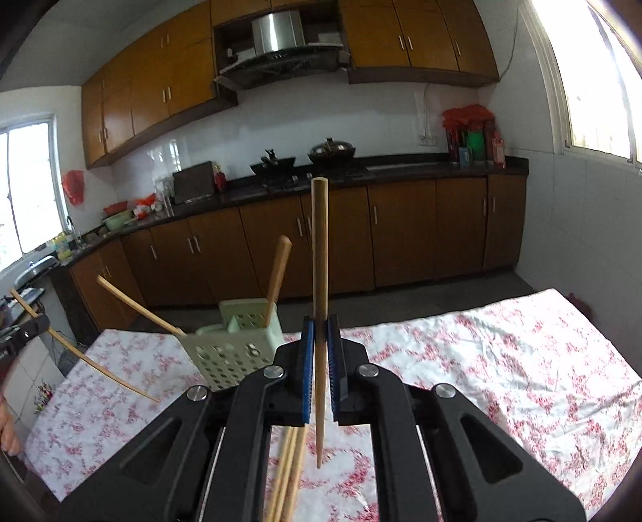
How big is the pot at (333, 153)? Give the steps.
Real size ≈ 26.1 cm
Edge pixels: (312, 148), (352, 158)
Apparent size = √((352 − 312)² + (158 − 148)²) = 41 px
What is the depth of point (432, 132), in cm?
165.7
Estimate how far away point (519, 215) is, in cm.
131.0
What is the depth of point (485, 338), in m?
0.352
